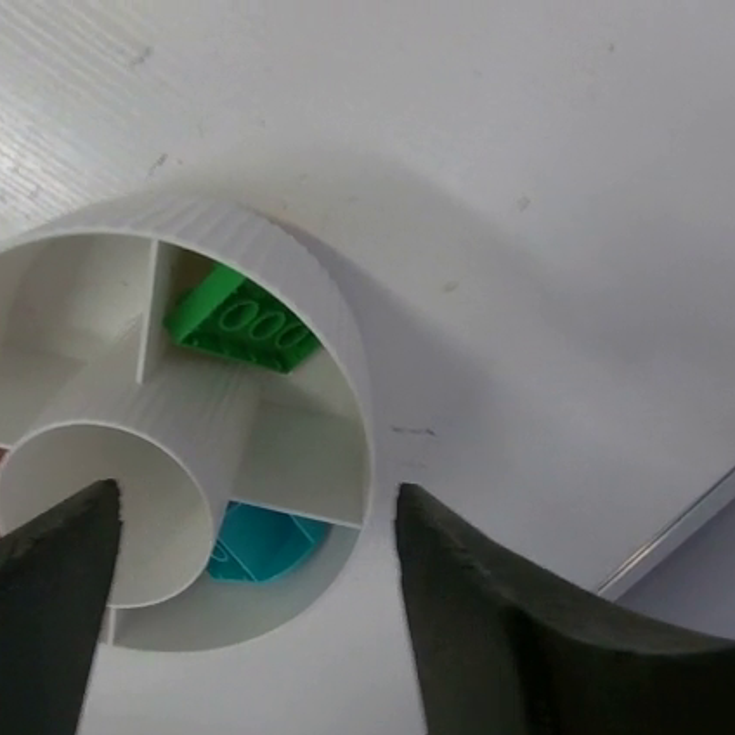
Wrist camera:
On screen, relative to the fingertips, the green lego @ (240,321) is higher.
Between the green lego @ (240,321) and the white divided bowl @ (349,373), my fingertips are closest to the white divided bowl.
